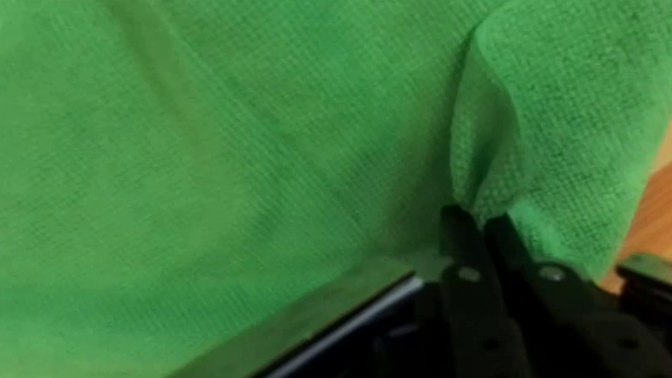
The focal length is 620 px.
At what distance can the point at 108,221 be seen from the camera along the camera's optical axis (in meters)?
0.19

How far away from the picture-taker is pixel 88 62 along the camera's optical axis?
0.574 feet

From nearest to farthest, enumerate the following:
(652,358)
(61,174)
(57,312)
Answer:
(652,358) < (61,174) < (57,312)

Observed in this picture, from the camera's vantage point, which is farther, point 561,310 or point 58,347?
point 58,347

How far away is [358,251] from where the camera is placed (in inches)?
7.64

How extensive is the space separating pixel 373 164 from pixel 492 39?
1.96 inches

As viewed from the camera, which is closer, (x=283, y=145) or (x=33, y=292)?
(x=283, y=145)

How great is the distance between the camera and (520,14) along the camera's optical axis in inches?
6.19

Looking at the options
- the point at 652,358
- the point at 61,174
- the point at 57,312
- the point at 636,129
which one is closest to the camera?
the point at 652,358

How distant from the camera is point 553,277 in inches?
4.89

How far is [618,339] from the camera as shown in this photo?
96 millimetres

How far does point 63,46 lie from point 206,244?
0.07 metres

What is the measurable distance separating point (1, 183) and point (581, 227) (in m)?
0.17

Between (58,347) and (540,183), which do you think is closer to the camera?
(540,183)

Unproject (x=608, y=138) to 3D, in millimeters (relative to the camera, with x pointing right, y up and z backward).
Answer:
(74, 14, -164)

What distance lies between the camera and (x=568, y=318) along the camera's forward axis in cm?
10.5

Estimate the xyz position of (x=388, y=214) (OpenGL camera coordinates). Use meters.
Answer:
(0.016, -0.008, -0.189)

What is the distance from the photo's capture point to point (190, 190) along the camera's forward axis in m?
0.19

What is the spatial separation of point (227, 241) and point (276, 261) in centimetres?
1.7

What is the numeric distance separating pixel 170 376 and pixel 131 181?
10.3 cm

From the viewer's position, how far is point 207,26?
0.17m

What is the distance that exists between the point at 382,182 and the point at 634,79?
0.246 ft

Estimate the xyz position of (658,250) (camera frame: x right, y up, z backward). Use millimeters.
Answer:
(111, -21, -208)
